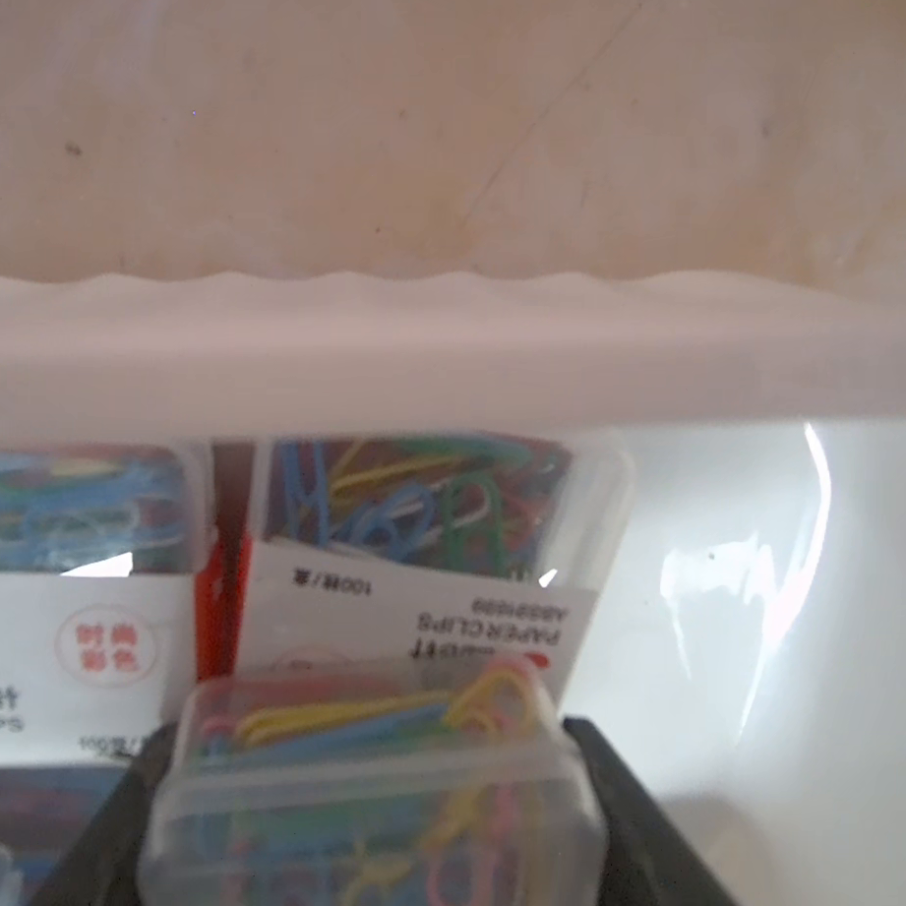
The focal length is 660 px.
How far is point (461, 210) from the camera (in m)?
0.099
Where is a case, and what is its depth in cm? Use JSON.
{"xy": [377, 832], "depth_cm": 6.9}
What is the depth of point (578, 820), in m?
0.071
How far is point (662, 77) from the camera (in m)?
0.096
